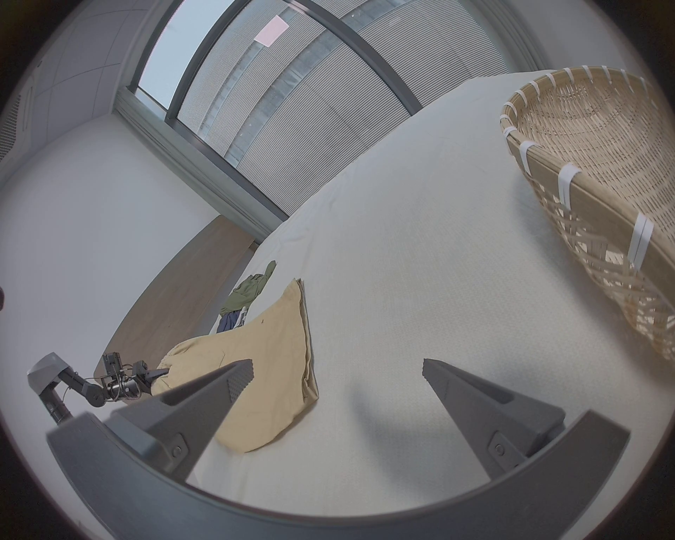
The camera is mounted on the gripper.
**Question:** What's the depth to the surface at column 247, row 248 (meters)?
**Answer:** 1.461 m.

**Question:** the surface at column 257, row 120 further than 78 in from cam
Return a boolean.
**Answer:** False

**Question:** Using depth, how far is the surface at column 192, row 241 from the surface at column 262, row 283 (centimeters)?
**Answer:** 100.7 cm.

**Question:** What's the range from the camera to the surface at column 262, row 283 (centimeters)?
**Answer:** 59.1 cm.

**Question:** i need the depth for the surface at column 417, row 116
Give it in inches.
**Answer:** 26.4 in.

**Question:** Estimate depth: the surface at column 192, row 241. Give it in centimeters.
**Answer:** 111.9 cm.

